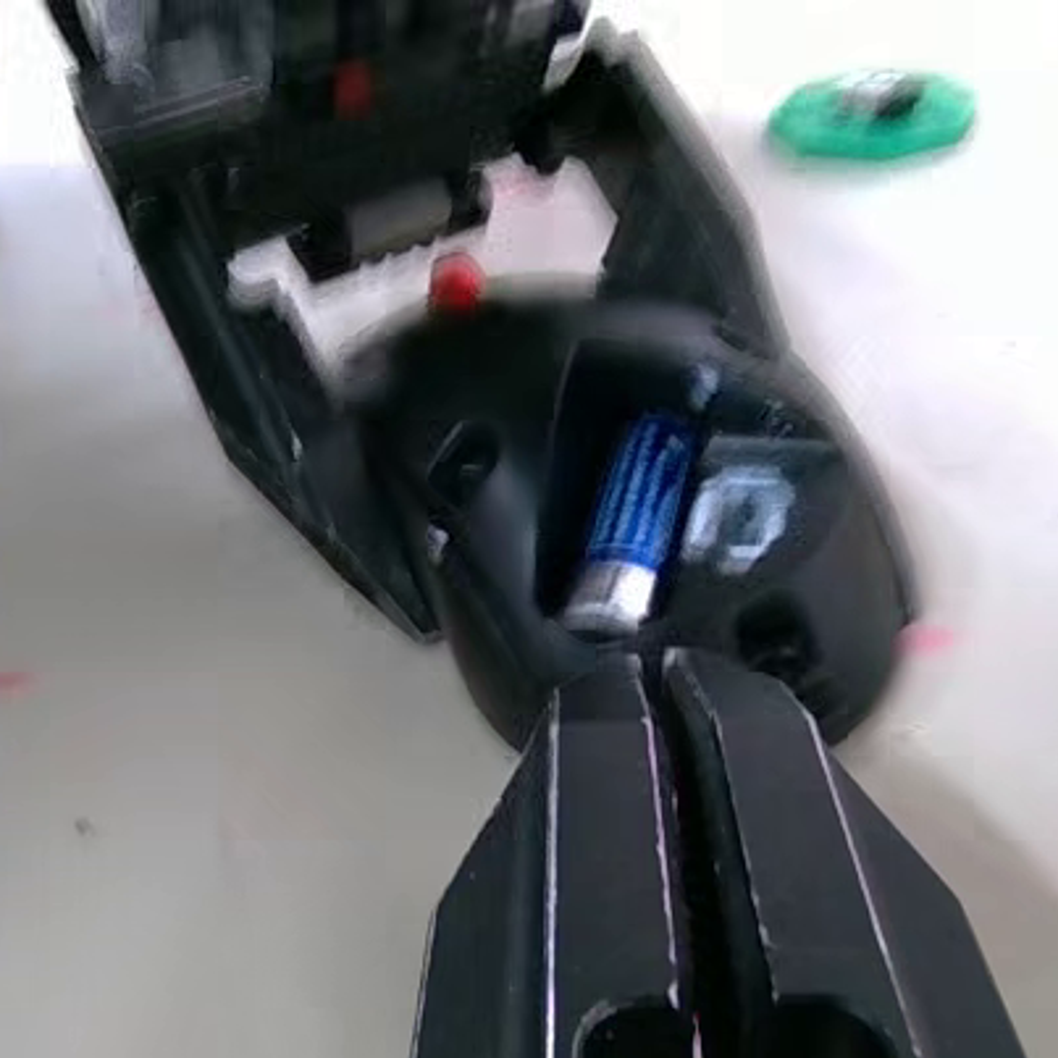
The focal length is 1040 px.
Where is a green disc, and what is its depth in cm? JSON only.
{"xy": [865, 116], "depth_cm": 22.9}
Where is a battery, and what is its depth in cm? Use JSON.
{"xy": [634, 536], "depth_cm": 11.9}
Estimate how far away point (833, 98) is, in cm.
23.7
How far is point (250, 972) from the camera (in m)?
0.107
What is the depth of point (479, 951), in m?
0.062
